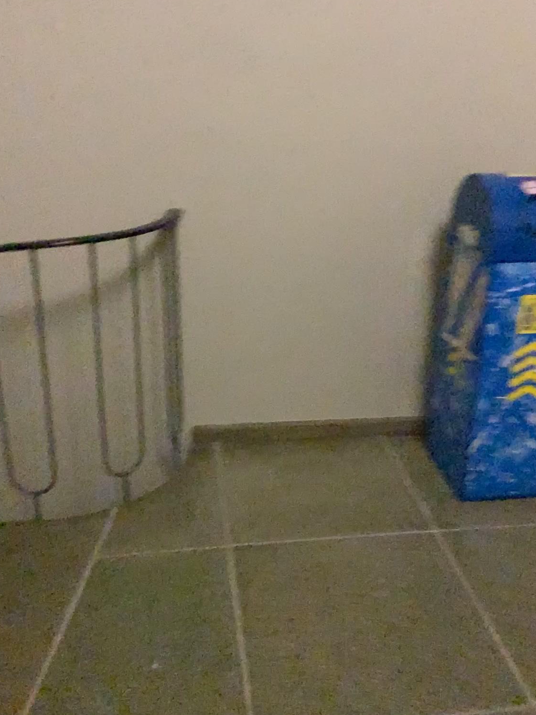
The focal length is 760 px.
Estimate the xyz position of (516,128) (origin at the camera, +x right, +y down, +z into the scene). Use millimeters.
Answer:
(888, -817, 2707)

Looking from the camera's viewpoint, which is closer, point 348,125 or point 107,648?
point 107,648

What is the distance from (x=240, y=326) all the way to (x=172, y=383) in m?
0.34

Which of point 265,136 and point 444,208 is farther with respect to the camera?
point 444,208

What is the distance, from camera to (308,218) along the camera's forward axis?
276cm

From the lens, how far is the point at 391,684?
1840mm

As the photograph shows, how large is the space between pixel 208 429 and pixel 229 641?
115cm

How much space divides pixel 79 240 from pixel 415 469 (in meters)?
1.47

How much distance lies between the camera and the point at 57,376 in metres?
2.81

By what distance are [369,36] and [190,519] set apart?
173cm

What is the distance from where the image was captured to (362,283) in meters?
2.86

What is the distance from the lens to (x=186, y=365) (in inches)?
115

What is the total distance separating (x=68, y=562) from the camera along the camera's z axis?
90.7 inches

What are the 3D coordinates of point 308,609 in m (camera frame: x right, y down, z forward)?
(0.11, 0.70, 2.09)

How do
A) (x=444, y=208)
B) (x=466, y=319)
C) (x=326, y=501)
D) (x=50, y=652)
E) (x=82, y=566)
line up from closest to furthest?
(x=50, y=652), (x=82, y=566), (x=466, y=319), (x=326, y=501), (x=444, y=208)

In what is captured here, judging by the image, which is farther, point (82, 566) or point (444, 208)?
point (444, 208)

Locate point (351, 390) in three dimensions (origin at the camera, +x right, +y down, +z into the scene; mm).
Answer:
(330, 131, 2996)

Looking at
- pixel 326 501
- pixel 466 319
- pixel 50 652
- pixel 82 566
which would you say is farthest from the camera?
pixel 326 501

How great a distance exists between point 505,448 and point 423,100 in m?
1.24

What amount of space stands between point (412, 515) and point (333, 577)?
44 centimetres

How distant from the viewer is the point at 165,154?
2.62 metres

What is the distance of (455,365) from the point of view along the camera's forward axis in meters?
2.52

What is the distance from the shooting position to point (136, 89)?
8.30ft
